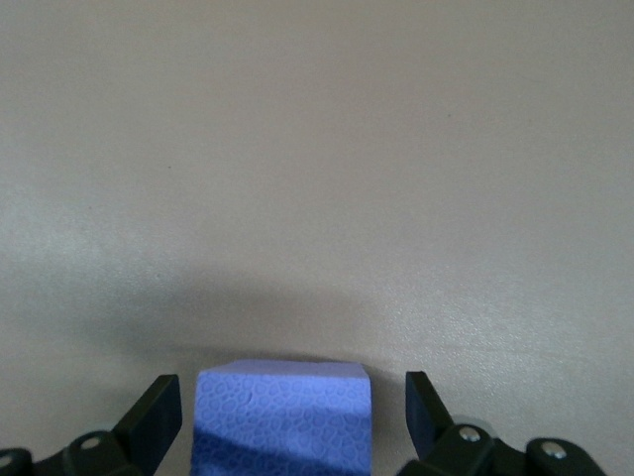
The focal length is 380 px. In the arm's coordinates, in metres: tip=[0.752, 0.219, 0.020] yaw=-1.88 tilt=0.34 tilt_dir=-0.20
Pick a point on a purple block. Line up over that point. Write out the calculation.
Purple block: at (282, 416)
Spot straight below the gripper: (294, 379)
Error right in the image ≈ 0.000 m
Error up in the image ≈ -0.007 m
Image right, in the arm's axes = (cos(yaw), sin(yaw)) = (cos(-1.88), sin(-1.88)) = (-0.304, -0.953)
Image up, in the arm's axes = (-sin(yaw), cos(yaw)) = (0.953, -0.304)
Move = error right × image right + error up × image up = 0.000 × (-0.304, -0.953) + (-0.007) × (0.953, -0.304) = (-0.007, 0.002) m
Target = tip + move = (0.752, 0.219) + (-0.007, 0.002) = (0.745, 0.221) m
Length of the move = √((-0.007)² + 0.002²) = 0.007 m
Lined up to begin with (within 0.02 m)? 0.007 < 0.02, so yes
